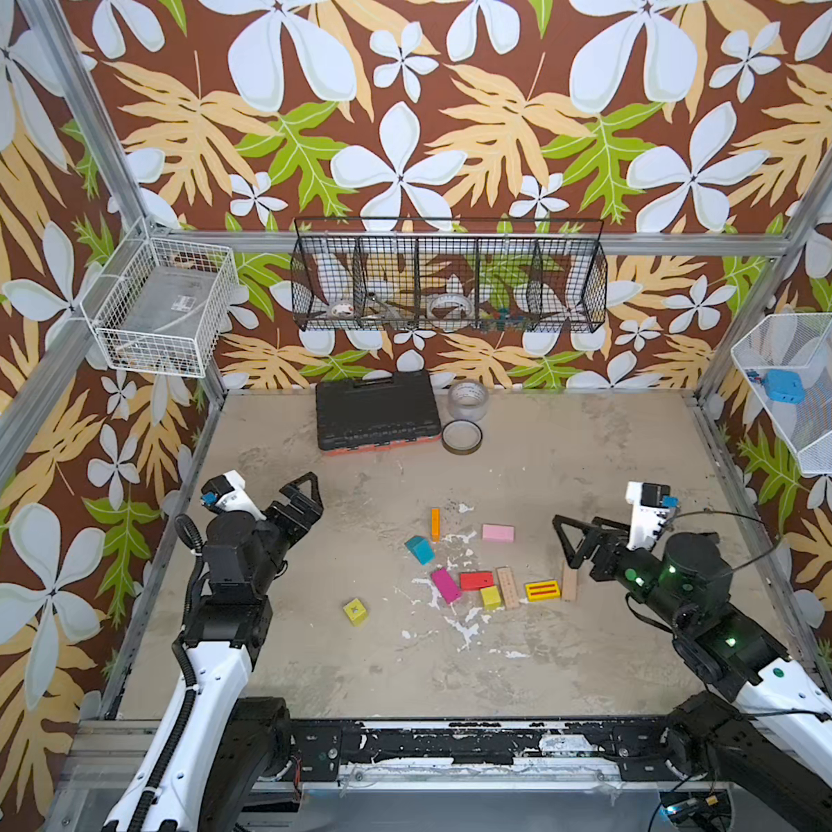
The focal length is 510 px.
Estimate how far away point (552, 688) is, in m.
0.823
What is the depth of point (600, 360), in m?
1.196
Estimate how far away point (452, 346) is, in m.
1.158
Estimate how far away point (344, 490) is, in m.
1.053
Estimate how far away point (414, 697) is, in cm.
81.3
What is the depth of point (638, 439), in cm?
114.5
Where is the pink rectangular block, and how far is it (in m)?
(492, 533), 0.975 m
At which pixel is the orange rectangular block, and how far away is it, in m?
(435, 515), 0.988 m
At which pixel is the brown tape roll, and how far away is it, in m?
(463, 437), 1.145 m
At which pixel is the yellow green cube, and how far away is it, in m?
(354, 610), 0.870 m
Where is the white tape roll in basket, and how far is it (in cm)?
(452, 308), 109.8 cm
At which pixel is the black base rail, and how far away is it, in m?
(344, 748), 0.761 m
